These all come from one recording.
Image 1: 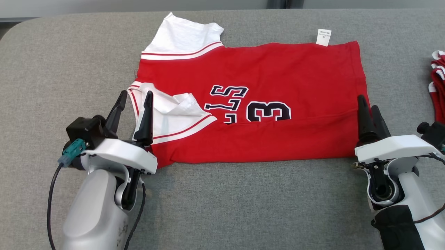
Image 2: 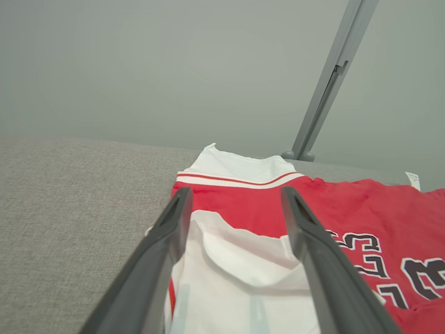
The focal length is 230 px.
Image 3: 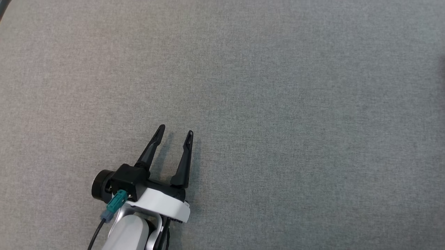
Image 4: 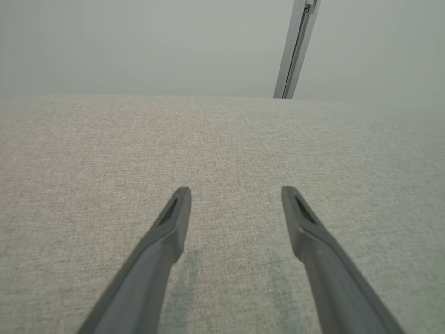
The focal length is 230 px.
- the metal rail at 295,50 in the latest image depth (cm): 60.9
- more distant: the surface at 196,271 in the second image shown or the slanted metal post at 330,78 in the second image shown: slanted metal post at 330,78 in the second image shown
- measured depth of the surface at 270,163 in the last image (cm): 20.4
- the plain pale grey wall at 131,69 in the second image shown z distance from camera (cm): 52.8
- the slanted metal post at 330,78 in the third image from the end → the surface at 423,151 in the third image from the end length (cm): 46.2
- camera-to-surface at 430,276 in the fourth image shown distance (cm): 12.5
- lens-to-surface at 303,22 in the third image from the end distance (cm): 49.2
